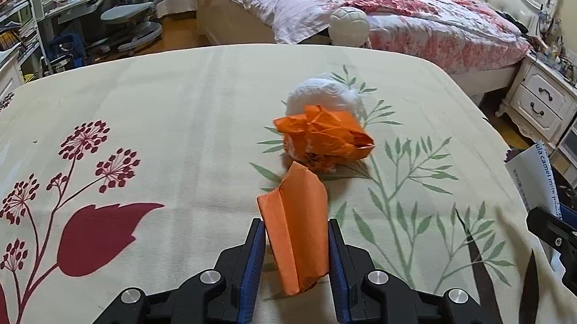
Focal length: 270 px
**Does the orange wrapper located at [322, 139] stretch wider than 20 millimetres? Return a boolean.**
true

**Not the length, the width: how wide is the orange paper located at [293, 211] (millimetres)? No need to be exact.**
~26 millimetres

**How far is the orange paper located at [293, 211] from me, looking through this camera (millimetres)? No need to be exact.**
~113 millimetres

**what is distance of the tissue ball located at [334, 96] to the camera
I need it in millimetres. No need to be exact.**
~189 millimetres

